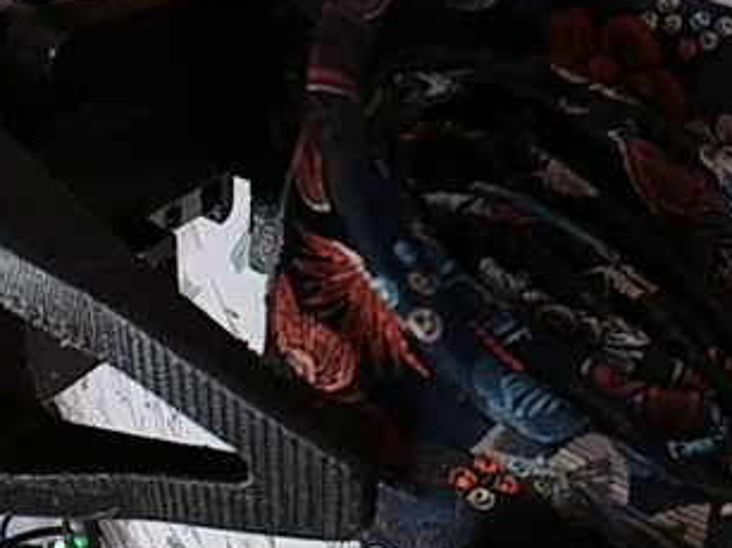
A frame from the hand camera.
Question: What depth would a depth sensor at the camera report for point x=251, y=518?
Answer: 0.097 m

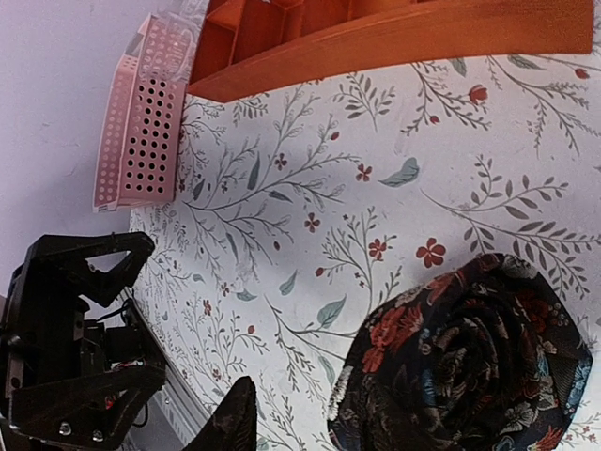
Question: What depth would a depth sensor at the camera report for point x=366, y=101?
Answer: 0.204 m

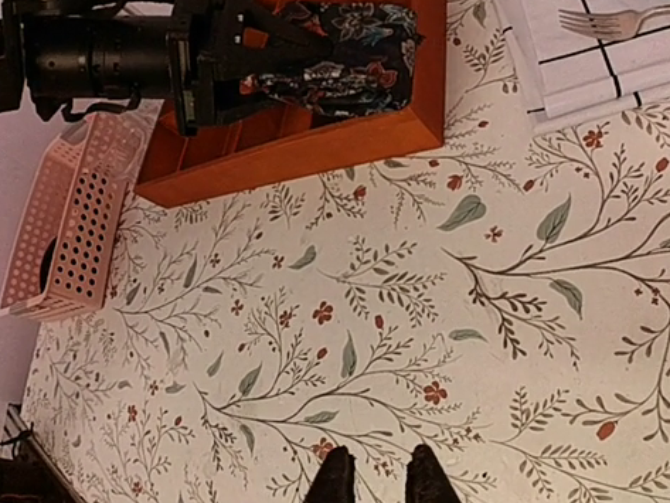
Question: What depth would a depth sensor at the camera report for point x=527, y=485?
Answer: 0.223 m

